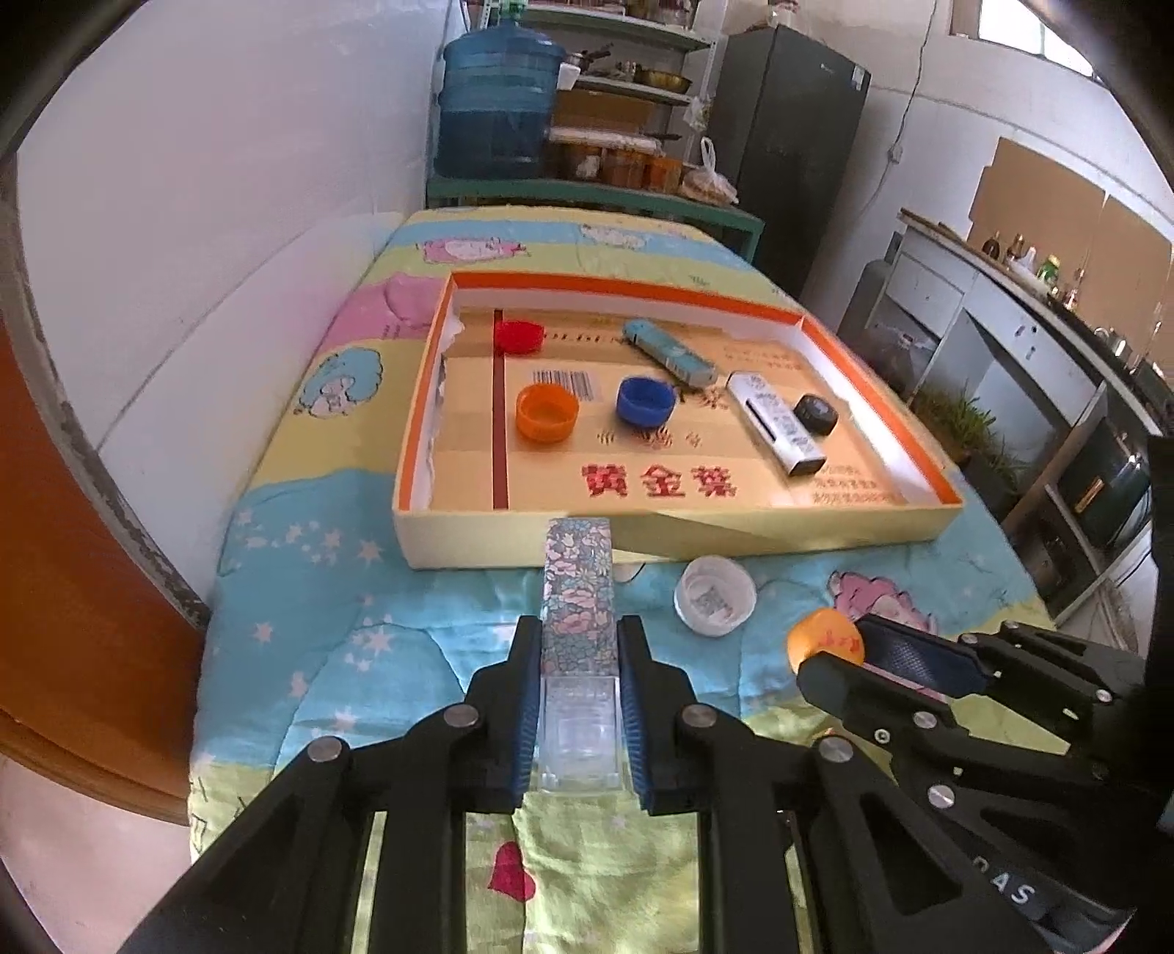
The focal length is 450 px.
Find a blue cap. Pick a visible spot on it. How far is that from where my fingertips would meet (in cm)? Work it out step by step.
Where the fingertips would meet: pixel (580, 629), depth ≈ 13.1 cm
Blue cap: pixel (646, 402), depth ≈ 23.1 cm
Ahead = object depth − fingertip depth = 23.1 − 13.1 = 10.0 cm
Right of the fingertips ≈ 3.4 cm
Down from the fingertips ≈ -9.3 cm
Distance = √(ahead² + right² + down²) = √(10.0² + 3.4² + (-9.3)²) = 14.1 cm
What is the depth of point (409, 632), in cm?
14.5
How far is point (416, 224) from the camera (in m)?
0.497
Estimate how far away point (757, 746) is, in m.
0.070
